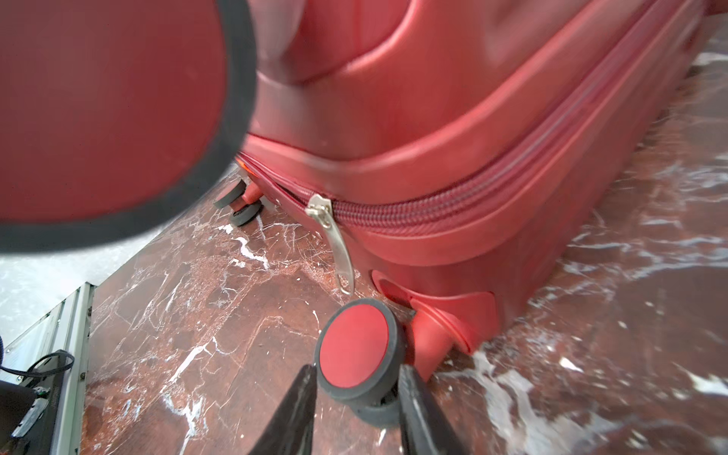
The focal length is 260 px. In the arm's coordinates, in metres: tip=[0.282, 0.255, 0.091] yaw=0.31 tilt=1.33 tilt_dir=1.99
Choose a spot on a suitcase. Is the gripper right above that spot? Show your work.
Suitcase: pixel (441, 141)
Going straight down, the gripper lands at: (357, 375)
Offset right in the picture ≈ 0.048 m
Offset up in the picture ≈ 0.027 m
Picture right, in the arm's axes = (cos(yaw), sin(yaw)) = (cos(0.31), sin(0.31)) = (0.952, 0.305)
Picture up, in the arm's axes = (-sin(yaw), cos(yaw)) = (-0.305, 0.952)
Move = offset right · picture right + offset up · picture up = 0.048 · (0.952, 0.305) + 0.027 · (-0.305, 0.952) = (0.037, 0.040) m
New position = tip + move = (0.282, 0.255) + (0.037, 0.040) = (0.319, 0.295) m
Distance to move = √(0.037² + 0.040²) = 0.054 m
Lined up (within 0.02 m)? 0.054 ≥ 0.02, so no
